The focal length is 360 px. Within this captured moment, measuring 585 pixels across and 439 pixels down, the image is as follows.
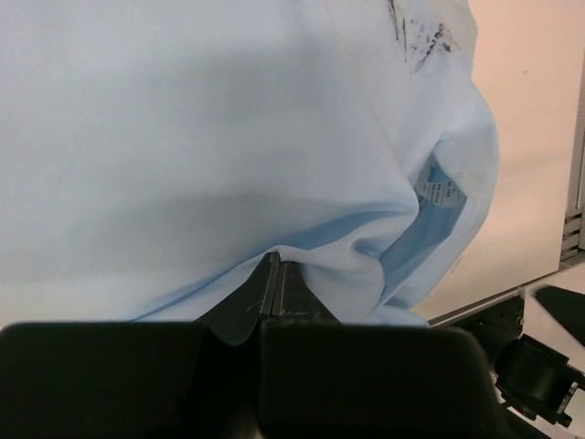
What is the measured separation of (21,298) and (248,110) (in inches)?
9.95

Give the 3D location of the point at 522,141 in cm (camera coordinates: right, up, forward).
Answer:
(31.9, 11.3, 48.4)

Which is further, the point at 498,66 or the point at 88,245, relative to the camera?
the point at 498,66

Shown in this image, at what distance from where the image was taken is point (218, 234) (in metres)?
0.329

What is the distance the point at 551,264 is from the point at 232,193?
0.566 meters

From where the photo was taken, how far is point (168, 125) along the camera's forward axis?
289 millimetres

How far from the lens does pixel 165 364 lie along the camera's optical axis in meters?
0.031

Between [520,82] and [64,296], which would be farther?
[520,82]

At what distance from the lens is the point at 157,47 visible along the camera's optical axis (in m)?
0.273

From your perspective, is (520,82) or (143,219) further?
(520,82)

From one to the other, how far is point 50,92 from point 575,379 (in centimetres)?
59.3

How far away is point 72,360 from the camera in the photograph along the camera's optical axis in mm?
30

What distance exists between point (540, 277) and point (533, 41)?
37.0 centimetres

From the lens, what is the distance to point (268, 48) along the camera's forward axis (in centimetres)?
29.0

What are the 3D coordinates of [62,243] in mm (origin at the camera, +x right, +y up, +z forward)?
(-194, -18, 297)

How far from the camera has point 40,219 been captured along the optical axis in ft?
0.932

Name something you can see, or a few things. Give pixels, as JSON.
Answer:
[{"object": "sewn label", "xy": [437, 190]}, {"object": "pillowcase", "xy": [274, 137]}]

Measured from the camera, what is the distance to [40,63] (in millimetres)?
256
